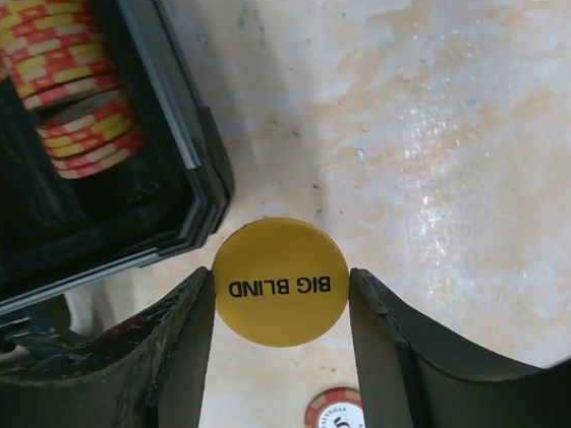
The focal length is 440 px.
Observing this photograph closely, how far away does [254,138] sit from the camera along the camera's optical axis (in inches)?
7.79

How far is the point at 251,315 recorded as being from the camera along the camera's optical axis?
6.01 inches

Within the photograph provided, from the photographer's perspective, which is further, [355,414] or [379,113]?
[355,414]

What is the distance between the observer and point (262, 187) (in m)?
0.203

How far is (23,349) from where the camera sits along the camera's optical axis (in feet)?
0.624

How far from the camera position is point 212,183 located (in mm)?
156

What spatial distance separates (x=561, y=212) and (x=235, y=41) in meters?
0.164

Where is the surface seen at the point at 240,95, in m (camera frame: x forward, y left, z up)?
(0.194, 0.020, 0.052)

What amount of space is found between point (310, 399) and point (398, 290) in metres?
0.074

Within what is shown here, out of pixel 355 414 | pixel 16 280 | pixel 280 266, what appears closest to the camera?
pixel 280 266

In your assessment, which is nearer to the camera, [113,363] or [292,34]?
[113,363]

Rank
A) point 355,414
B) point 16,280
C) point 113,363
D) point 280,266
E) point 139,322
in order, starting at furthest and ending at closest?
1. point 355,414
2. point 16,280
3. point 280,266
4. point 139,322
5. point 113,363

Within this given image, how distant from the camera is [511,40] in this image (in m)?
0.181

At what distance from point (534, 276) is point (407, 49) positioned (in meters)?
0.120

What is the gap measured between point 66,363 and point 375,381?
6.7cm

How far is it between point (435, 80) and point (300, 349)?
141 millimetres

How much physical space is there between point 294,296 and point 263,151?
0.248 ft

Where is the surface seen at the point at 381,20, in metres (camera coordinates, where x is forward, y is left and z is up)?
(0.183, -0.040, 0.081)

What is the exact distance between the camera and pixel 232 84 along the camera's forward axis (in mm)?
193

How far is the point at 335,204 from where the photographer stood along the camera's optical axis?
202 mm

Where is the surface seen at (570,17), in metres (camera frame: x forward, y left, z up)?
(0.177, -0.118, 0.081)

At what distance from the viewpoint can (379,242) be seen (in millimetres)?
204

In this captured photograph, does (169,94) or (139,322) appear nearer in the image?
(139,322)
